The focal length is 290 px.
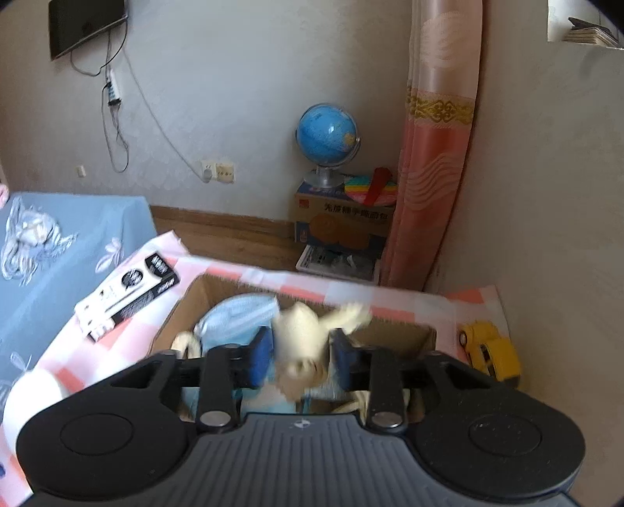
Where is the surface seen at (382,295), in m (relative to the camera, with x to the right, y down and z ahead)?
(0.099, 0.035, 0.355)

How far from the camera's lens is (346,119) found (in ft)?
2.679

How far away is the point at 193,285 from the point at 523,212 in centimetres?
41.9

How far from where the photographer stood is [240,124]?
1.065 meters

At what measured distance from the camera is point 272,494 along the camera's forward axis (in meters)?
0.037

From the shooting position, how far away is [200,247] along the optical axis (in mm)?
1323

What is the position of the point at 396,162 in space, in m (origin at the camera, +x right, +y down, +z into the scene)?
(0.354, -0.397, 1.005)

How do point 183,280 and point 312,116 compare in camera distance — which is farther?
point 312,116

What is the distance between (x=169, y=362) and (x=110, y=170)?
179.6 centimetres

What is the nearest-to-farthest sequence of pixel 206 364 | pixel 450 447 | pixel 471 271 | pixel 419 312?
1. pixel 450 447
2. pixel 206 364
3. pixel 419 312
4. pixel 471 271

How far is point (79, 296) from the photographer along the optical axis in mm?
600

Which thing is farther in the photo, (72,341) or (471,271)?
(471,271)

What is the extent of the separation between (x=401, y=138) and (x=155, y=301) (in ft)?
3.155

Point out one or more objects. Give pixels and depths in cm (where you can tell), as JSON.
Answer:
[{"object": "blurred cream pouch", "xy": [300, 335]}, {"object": "box", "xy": [183, 308], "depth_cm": 25.5}, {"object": "masks", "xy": [238, 316], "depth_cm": 25.6}]

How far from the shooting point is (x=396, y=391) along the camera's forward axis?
0.219ft

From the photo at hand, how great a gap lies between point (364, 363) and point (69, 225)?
0.912 m

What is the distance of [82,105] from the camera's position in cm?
110.4

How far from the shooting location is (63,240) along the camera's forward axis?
0.593 m
